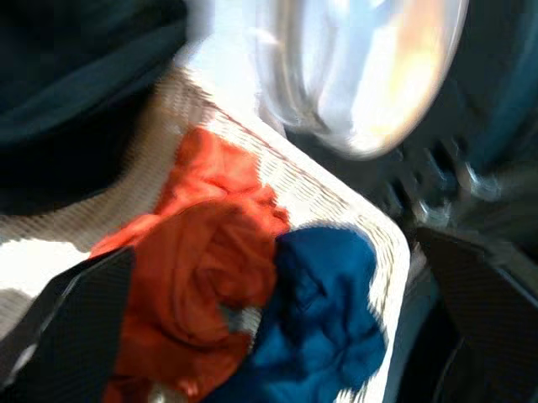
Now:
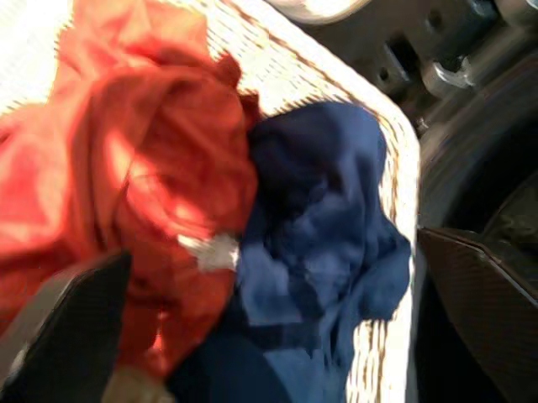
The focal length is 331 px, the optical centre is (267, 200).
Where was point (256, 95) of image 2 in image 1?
[286, 212]
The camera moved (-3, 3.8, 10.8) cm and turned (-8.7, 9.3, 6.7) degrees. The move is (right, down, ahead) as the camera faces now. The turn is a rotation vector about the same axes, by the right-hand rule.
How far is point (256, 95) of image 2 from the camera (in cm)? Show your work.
Match in image 1: (286, 212)
Lens distortion: small
Without the rotation = (286, 212) rotated by (8.7, -9.3, -6.7) degrees = (230, 162)
Parallax in y = 162 − 95 = 67 px
Pixels from centre = 162 − 200 = -38 px
Depth = (focal length × move down − pixels from centre × move ahead) ÷ parallax = (331 × 3.8 − (-38) × 10.8) ÷ 67 = (1257.8 − (-410.4)) ÷ 67 = 1668.2 ÷ 67 = 24.9 cm
